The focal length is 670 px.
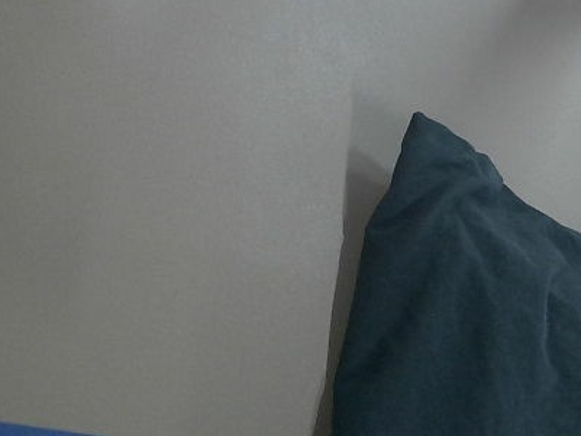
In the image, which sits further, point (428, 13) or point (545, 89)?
point (545, 89)

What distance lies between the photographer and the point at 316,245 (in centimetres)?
32.7

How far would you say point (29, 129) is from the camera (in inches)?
10.99

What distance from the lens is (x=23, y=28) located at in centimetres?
28.9

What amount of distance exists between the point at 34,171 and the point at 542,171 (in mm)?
302

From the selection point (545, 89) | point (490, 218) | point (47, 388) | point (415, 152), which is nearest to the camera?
point (47, 388)

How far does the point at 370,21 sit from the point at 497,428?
233 mm

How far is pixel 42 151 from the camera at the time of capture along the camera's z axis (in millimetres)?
279

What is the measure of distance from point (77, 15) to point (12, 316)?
0.433 ft

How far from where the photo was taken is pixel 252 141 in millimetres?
326

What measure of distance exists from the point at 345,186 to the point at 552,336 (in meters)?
0.142

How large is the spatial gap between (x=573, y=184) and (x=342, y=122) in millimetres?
182

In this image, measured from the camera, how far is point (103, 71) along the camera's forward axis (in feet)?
0.986

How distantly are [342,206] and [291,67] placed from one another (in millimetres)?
76

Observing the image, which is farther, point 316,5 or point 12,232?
point 316,5

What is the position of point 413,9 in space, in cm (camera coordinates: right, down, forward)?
(7.4, -12.6, 40.5)

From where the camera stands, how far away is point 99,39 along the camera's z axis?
0.304 m

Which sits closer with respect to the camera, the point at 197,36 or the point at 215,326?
the point at 215,326

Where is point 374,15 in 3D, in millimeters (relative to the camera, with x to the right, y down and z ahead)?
(48, -117, 387)

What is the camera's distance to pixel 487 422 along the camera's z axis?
32.8 cm

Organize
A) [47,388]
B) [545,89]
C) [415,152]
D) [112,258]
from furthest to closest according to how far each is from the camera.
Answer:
1. [545,89]
2. [415,152]
3. [112,258]
4. [47,388]

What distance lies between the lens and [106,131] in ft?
0.964

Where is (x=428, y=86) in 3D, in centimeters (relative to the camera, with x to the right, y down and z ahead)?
(8.1, -7.8, 39.3)
